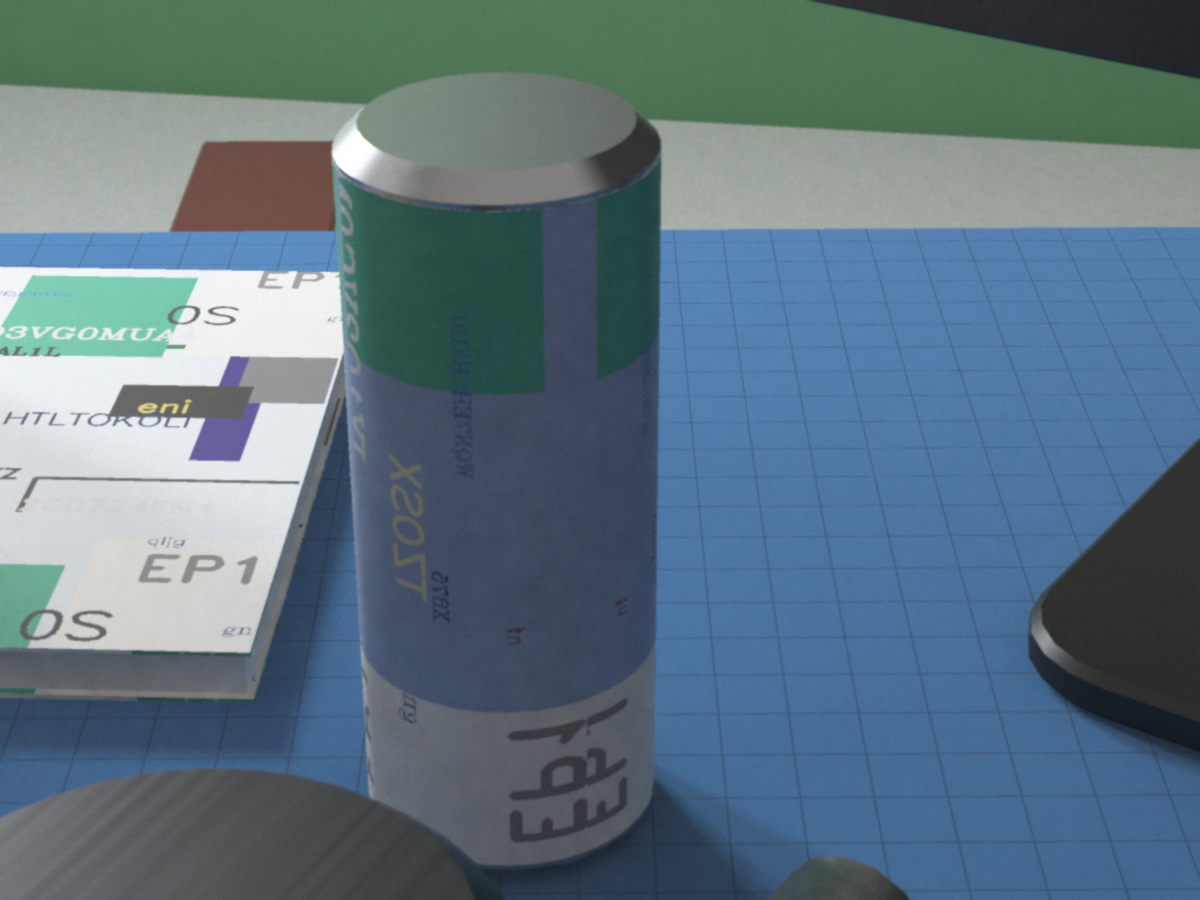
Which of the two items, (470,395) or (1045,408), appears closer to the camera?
(470,395)

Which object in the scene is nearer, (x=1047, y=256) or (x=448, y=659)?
(x=448, y=659)

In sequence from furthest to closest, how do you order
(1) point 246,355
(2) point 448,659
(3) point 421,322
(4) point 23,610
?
(1) point 246,355, (4) point 23,610, (2) point 448,659, (3) point 421,322

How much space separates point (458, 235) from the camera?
14.40 inches

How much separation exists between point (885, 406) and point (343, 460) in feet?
0.438

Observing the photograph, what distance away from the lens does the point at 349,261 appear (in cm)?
38.3

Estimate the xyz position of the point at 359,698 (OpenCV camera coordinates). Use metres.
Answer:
(-0.048, 0.049, 0.477)

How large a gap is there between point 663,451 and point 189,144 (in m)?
2.788

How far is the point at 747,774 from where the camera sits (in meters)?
0.454

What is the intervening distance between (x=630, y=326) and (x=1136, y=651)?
0.147 metres

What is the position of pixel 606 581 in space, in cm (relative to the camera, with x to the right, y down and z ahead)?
(0.1, 2.2, 40.2)

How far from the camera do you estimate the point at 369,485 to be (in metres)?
0.399

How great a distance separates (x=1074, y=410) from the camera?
1.926 ft

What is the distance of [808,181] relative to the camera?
314.1 centimetres

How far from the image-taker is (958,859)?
43.1 centimetres

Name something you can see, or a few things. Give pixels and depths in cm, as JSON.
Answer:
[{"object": "can", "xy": [504, 456], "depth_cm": 38.3}]

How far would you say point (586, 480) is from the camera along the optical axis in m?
0.390

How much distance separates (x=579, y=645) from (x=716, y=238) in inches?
11.61
